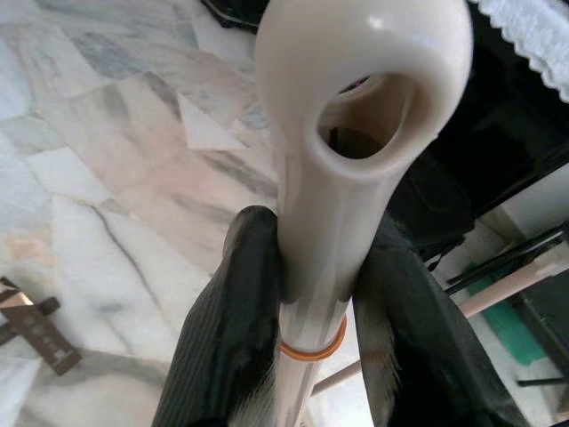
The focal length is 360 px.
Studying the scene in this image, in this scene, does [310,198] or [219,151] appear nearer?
[310,198]

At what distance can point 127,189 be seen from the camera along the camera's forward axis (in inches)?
38.69

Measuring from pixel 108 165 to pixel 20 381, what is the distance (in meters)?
0.545

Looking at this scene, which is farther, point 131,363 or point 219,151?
point 219,151

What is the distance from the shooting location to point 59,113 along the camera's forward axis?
1.010 m

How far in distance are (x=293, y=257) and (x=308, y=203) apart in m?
0.017

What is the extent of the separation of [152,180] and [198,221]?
178 mm

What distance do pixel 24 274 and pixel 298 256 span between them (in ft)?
2.970

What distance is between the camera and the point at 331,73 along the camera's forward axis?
0.088 m

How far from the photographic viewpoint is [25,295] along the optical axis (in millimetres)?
700

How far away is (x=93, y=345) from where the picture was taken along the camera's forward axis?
0.759 m

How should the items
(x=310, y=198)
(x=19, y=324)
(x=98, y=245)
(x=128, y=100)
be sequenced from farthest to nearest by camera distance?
(x=128, y=100)
(x=98, y=245)
(x=19, y=324)
(x=310, y=198)

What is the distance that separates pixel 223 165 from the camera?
1199 mm

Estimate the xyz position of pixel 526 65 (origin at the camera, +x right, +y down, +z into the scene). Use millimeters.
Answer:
(723, -447, 1099)

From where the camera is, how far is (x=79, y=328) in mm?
764

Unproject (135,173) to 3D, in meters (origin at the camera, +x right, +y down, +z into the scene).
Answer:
(-0.429, -0.113, 1.022)

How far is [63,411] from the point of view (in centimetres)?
67.8
